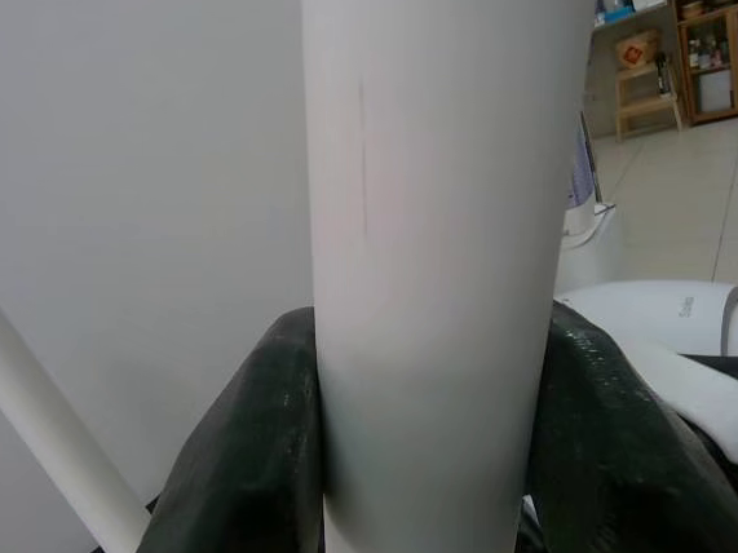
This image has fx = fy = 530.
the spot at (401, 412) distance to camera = 2.6 in
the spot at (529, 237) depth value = 2.4 in
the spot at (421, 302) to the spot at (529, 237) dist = 0.6 in
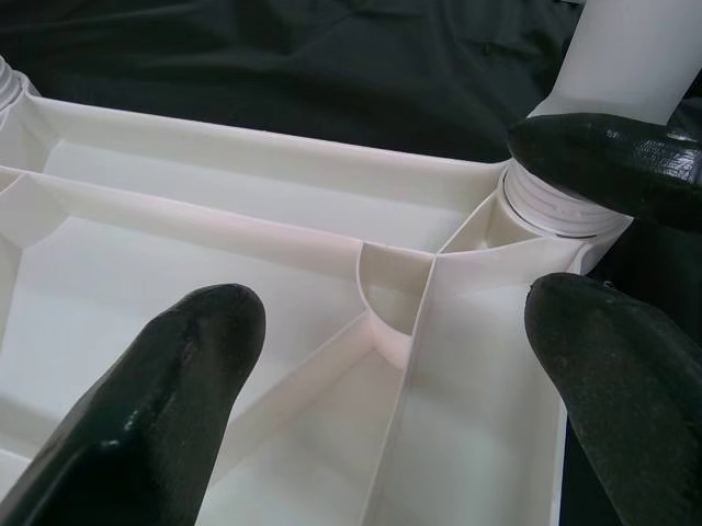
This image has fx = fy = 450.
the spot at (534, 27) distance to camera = 11.7 in
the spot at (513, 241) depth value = 7.0 in
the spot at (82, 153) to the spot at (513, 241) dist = 9.9 in
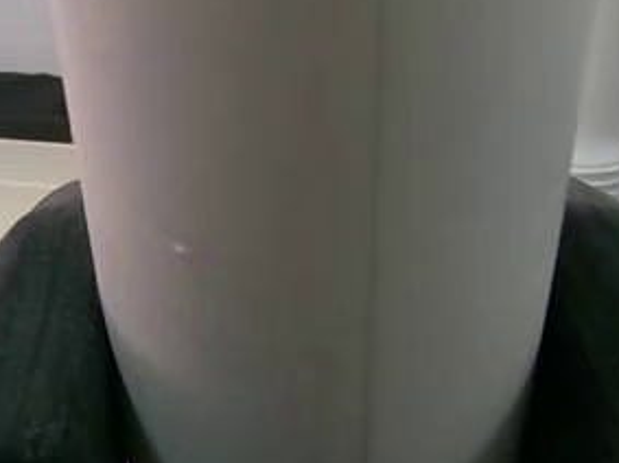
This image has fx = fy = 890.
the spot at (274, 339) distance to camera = 2.3 in
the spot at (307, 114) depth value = 2.1 in
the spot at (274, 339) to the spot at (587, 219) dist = 1.1 in
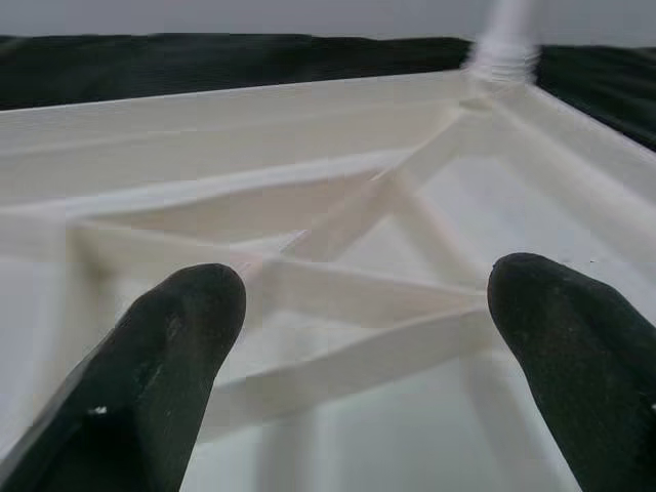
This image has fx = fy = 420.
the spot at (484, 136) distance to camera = 11.3 in
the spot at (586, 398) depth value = 2.7 in
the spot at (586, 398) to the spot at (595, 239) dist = 7.7 in
